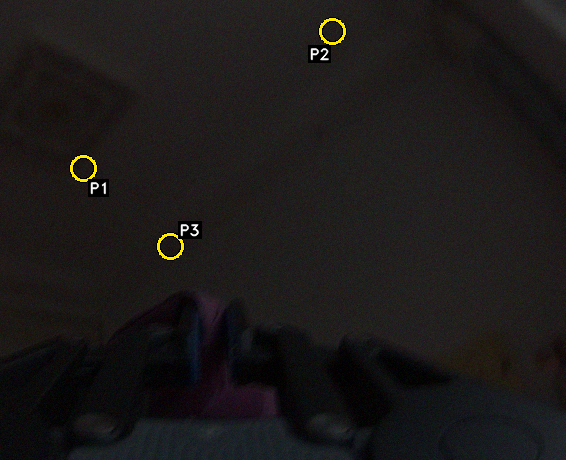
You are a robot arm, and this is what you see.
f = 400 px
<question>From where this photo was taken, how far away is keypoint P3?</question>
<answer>2.64 meters</answer>
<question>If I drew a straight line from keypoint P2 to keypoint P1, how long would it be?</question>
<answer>1.55 meters</answer>
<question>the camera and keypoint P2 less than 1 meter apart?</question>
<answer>No</answer>
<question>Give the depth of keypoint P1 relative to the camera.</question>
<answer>2.01 meters</answer>
